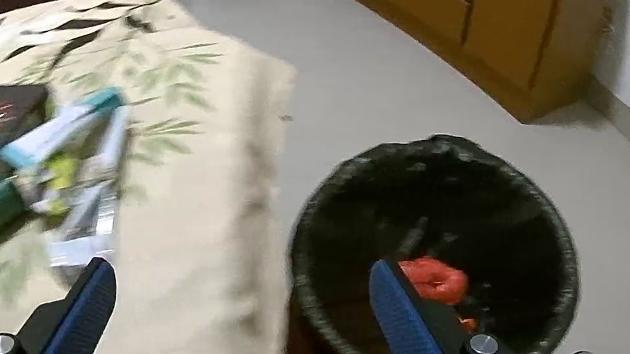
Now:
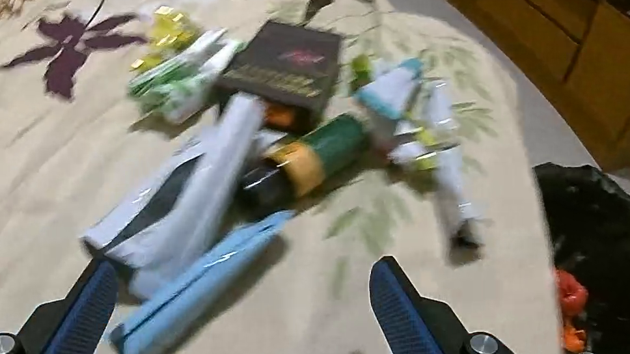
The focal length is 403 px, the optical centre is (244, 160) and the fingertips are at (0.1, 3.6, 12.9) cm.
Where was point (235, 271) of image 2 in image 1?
out of view
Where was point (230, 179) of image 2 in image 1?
out of view
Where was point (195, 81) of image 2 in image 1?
out of view
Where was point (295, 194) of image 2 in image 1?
out of view
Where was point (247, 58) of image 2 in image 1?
out of view
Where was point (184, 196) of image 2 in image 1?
out of view
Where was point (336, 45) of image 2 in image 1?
[42, 95]
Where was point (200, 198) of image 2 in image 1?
out of view
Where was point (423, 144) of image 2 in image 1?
[59, 188]
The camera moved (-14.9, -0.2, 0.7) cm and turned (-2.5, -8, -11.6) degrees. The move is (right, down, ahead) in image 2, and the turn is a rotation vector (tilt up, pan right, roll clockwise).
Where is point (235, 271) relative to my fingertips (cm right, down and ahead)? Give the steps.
In image 1: out of view, so can't triangulate
Depth by eye ≈ 14.3 cm
Right of the camera ≈ -0.3 cm
Down from the camera ≈ 4.1 cm
From the fingertips = (right, down, depth) - fingertips = (-0.3, 4.1, 14.3) - (0.1, 3.6, 12.9) = (-0.4, 0.5, 1.4) cm
If I closed now, would that point be between the fingertips? maybe
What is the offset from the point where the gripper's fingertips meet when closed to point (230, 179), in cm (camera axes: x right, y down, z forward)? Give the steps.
In image 1: out of view, so can't triangulate
Depth by eye ≈ 16.1 cm
Right of the camera = (x - centre x) * depth / focal length = (230 - 244) * 16.1 / 403 = -0.6 cm
Down from the camera = (y - centre y) * depth / focal length = (179 - 160) * 16.1 / 403 = 0.8 cm
From the fingertips = (right, down, depth) - fingertips = (-0.6, 0.8, 16.1) - (0.1, 3.6, 12.9) = (-0.7, -2.8, 3.2) cm
If I closed now, would that point be between the fingertips? no
